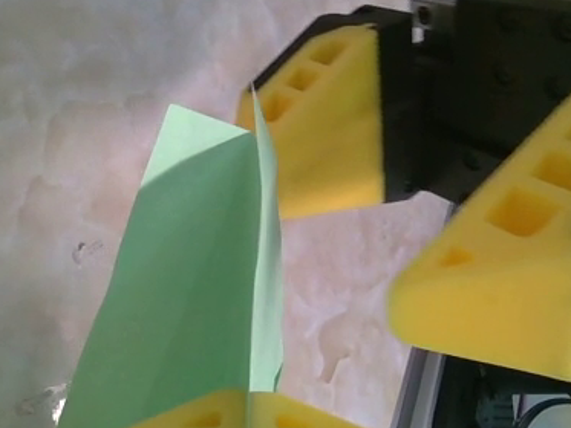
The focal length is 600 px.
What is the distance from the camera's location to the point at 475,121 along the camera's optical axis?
0.162 m

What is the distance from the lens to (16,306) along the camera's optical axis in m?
0.184

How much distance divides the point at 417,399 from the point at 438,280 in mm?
326

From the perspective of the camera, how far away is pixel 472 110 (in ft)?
0.530

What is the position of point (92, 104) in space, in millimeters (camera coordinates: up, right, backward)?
(42, -73, -224)

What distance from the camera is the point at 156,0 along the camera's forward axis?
265 millimetres

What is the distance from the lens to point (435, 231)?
18.93 inches

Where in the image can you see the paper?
[202, 289]

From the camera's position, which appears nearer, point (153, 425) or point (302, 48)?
point (153, 425)

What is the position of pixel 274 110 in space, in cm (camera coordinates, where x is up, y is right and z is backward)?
(2.7, -0.3, -15.6)

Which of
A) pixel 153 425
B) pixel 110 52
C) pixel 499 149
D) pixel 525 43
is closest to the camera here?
pixel 153 425

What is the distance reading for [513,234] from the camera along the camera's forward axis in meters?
0.104

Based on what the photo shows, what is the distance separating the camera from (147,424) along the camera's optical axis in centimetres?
7.8

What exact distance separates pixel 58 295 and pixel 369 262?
0.225 meters

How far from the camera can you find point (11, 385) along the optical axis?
178 mm

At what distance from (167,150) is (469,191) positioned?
0.282 feet

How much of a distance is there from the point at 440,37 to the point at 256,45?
7.03 inches

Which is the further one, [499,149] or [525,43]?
[499,149]
